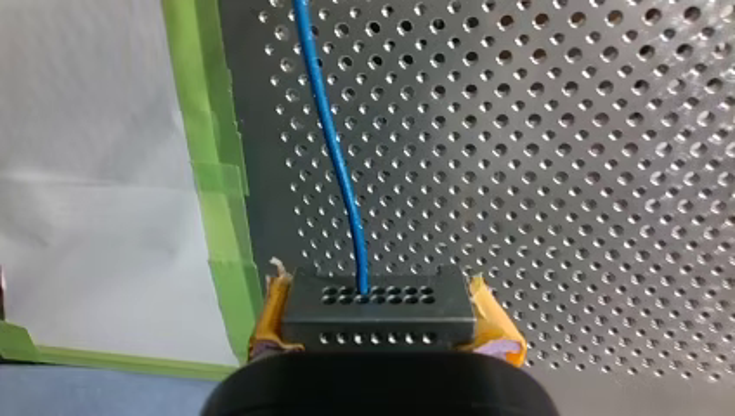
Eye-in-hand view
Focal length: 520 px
Say the depth of the spot at x=80, y=51. Round it.
=> Close to 38 cm.
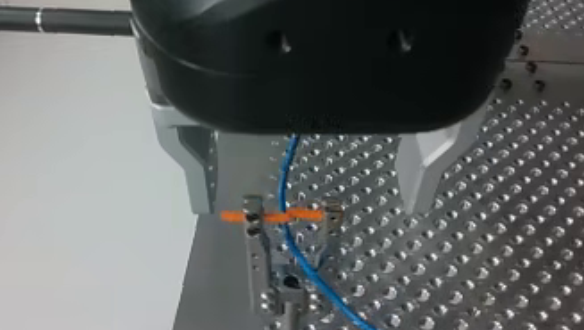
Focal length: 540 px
Say the depth of the clip at x=254, y=229. Round it.
=> Close to 18 cm.
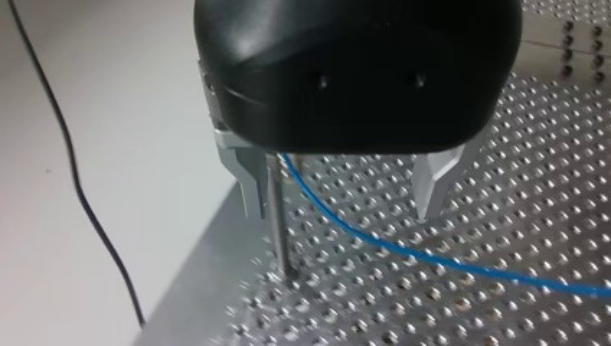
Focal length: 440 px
Say the depth of the spot at x=177, y=320. Round it.
=> Close to 29 cm.
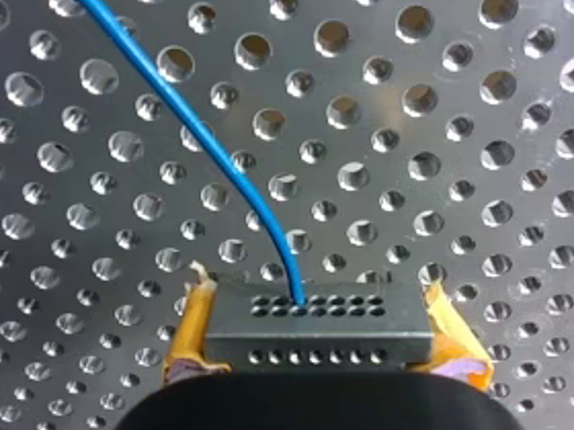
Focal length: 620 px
Say the depth of the small dark rectangular connector at x=322, y=342. Round it.
=> Close to 11 cm.
